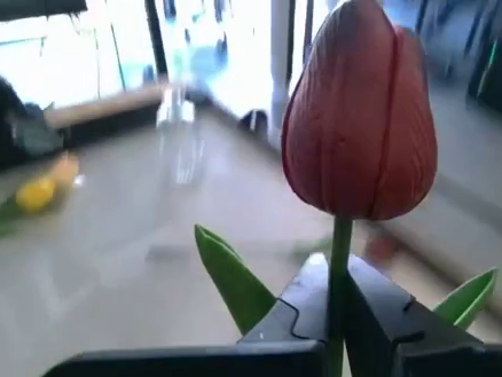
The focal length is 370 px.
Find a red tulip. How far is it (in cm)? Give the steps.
Pixel: (360, 147)
Endpoints: (287, 110), (430, 110)
Apparent size = 430 - 287 = 143 px
Physical size ≈ 3.3 cm
Depth = focal length × physical size / apparent size = 370 × 3.3 / 143 = 8.5 cm
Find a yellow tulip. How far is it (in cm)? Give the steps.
Pixel: (37, 193)
Endpoints: (22, 208), (52, 178)
Apparent size = √((52 - 22)² + (208 - 178)²) = 42 px
Physical size ≈ 5.7 cm
Depth = focal length × physical size / apparent size = 370 × 5.7 / 42 = 50.2 cm
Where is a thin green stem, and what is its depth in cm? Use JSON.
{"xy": [342, 224], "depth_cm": 9.4}
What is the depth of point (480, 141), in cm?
244.8
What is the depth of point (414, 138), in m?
0.084
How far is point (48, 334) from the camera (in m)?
0.401
